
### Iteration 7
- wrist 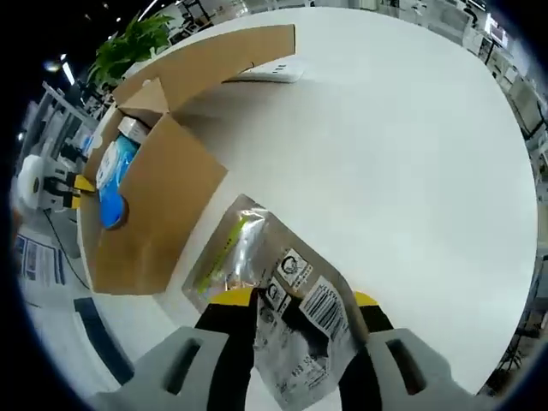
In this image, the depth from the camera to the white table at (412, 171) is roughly 129 mm.
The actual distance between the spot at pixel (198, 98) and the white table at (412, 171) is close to 317 mm.
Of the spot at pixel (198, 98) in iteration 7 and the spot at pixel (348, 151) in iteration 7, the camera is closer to the spot at pixel (348, 151) in iteration 7.

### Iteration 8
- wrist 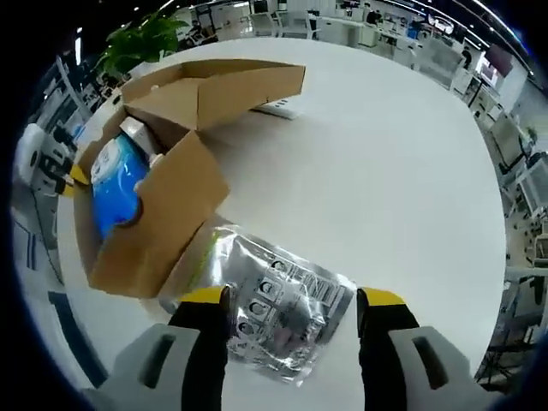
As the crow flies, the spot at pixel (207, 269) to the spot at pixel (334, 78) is 412 mm.
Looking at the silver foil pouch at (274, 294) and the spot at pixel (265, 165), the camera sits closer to the silver foil pouch at (274, 294).
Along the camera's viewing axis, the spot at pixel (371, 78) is 314 mm out.
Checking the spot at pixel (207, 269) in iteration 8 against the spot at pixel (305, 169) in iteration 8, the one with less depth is the spot at pixel (207, 269) in iteration 8.
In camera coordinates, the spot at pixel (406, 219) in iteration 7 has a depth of 121 mm.
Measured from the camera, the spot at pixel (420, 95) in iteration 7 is 146 mm away.
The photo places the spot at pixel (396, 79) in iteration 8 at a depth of 329 mm.
